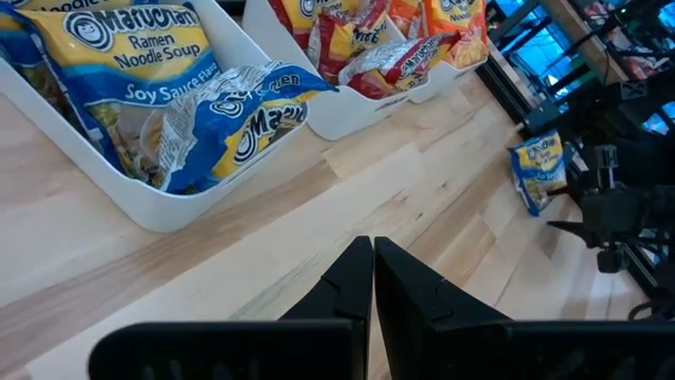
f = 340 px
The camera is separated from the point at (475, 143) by 0.590 m.
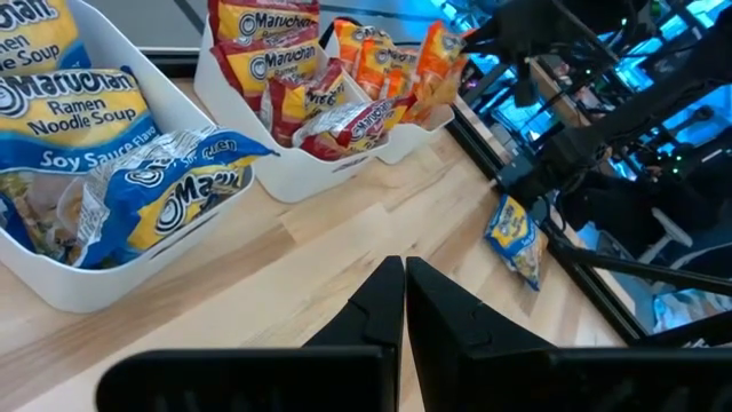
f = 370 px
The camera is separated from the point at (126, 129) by 0.253 m.
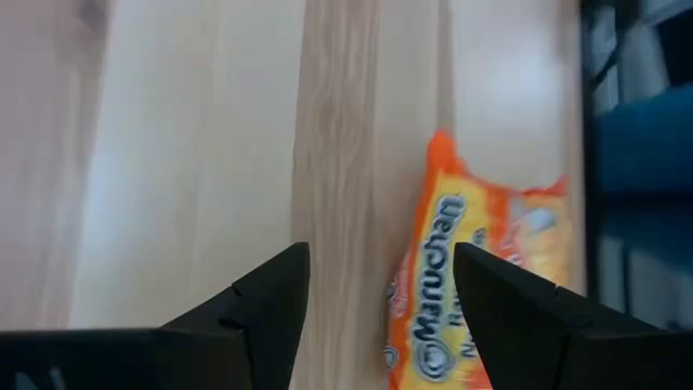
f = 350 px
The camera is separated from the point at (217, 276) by 0.155 m.
